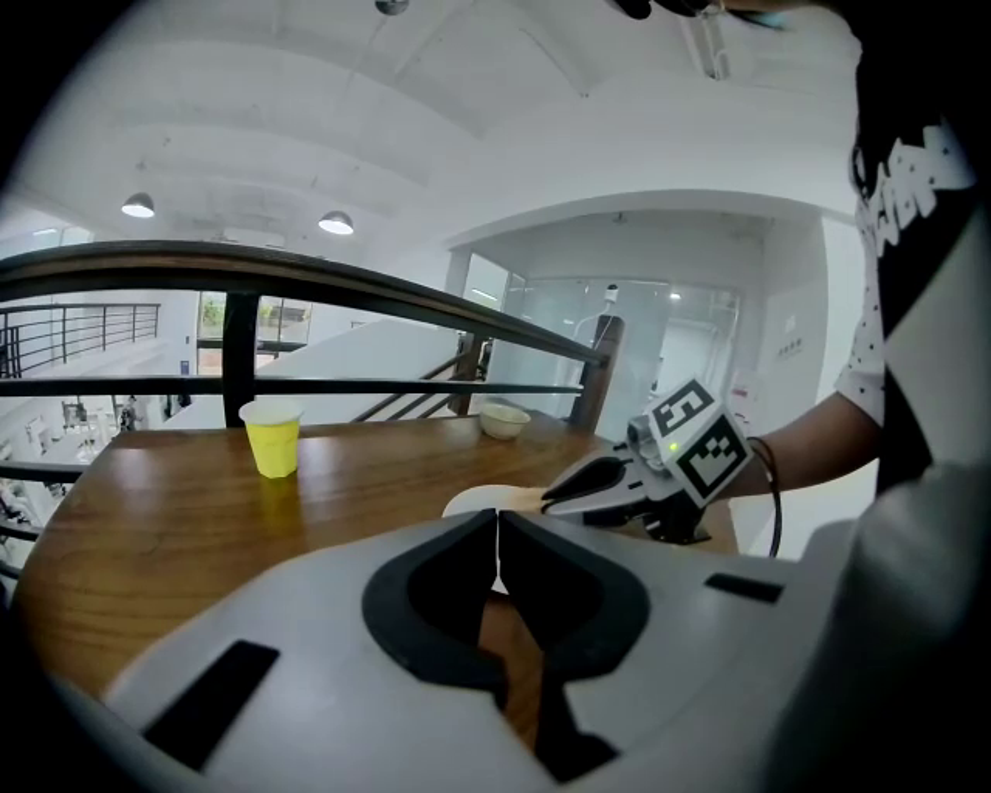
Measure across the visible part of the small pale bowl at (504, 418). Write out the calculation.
Real size ≈ 9.8 cm
Edges: (479, 416), (524, 427)
Apparent size = √((524 - 479)² + (427 - 416)²) = 46 px
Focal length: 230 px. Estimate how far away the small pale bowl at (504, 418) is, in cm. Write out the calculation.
Depth = focal length · real size / apparent size = 230 · 9.8 / 46 = 49.0 cm
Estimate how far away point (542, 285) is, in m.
3.927
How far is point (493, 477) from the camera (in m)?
0.335
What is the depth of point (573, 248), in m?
3.076
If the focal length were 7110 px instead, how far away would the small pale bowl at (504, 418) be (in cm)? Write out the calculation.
Depth = focal length · real size / apparent size = 7110 · 9.8 / 46 = 1514.7 cm
